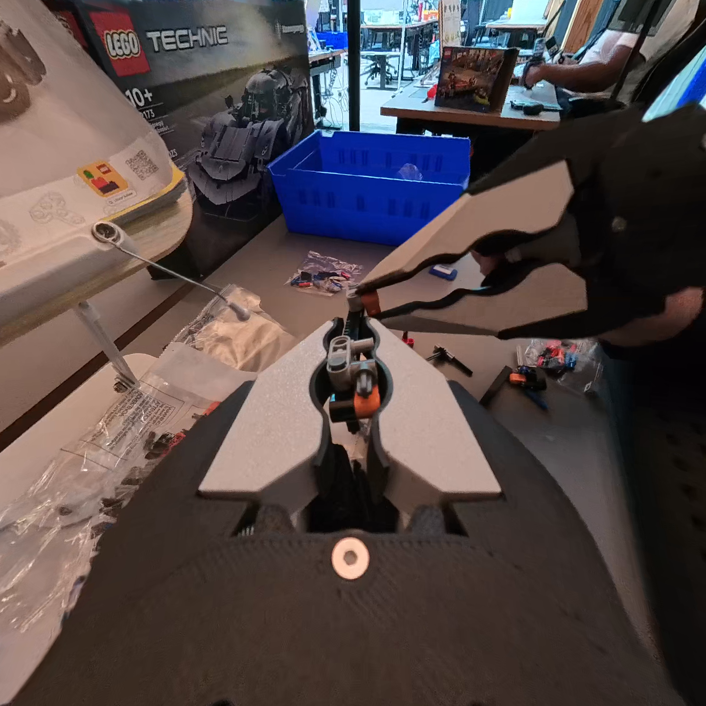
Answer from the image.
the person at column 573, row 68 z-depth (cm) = 130.1
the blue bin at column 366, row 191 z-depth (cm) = 41.5
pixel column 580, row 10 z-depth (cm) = 248.5
